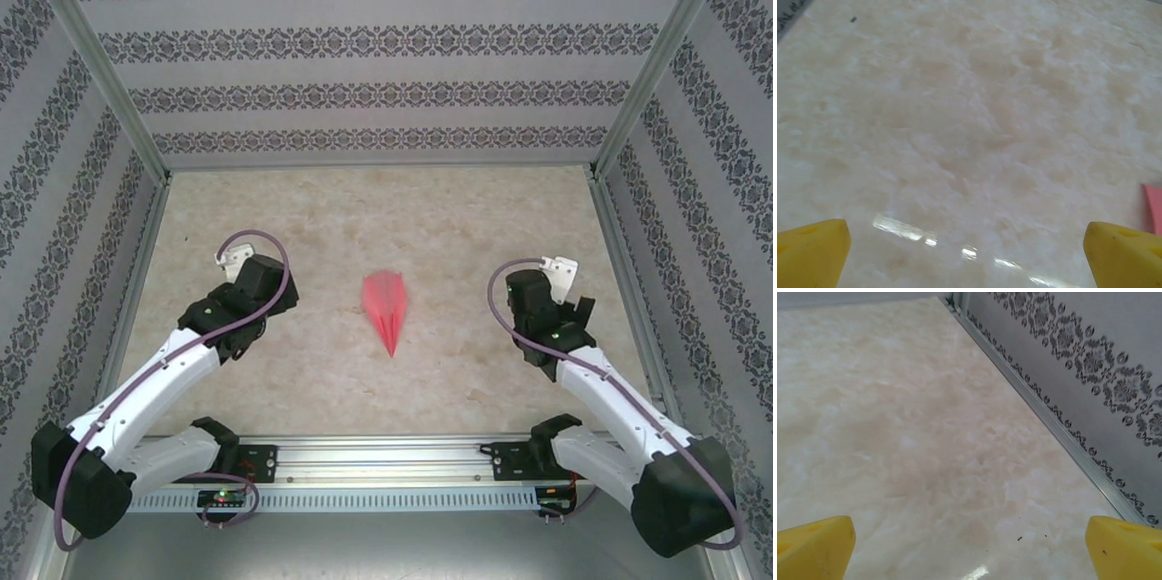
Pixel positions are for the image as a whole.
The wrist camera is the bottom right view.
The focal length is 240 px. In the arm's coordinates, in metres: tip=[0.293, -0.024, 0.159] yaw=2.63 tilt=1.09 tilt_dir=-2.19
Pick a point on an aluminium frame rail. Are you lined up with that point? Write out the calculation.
Aluminium frame rail: pixel (1041, 408)
Where the gripper would land if lowered straight down: (938, 573)
Offset right in the image ≈ 0.140 m
Offset up in the image ≈ 0.221 m
Image right, in the arm's axes = (cos(yaw), sin(yaw)) = (cos(2.63), sin(2.63)) = (-0.872, 0.490)
Image up, in the arm's axes = (-sin(yaw), cos(yaw)) = (-0.490, -0.872)
Move = offset right × image right + offset up × image up = 0.140 × (-0.872, 0.490) + 0.221 × (-0.490, -0.872) = (-0.230, -0.124) m
Goal = tip + move = (0.293, -0.024) + (-0.230, -0.124) = (0.063, -0.148) m
Distance to move = √((-0.230)² + (-0.124)²) = 0.261 m
Lined up (within 0.02 m)? 0.261 ≥ 0.02, so no
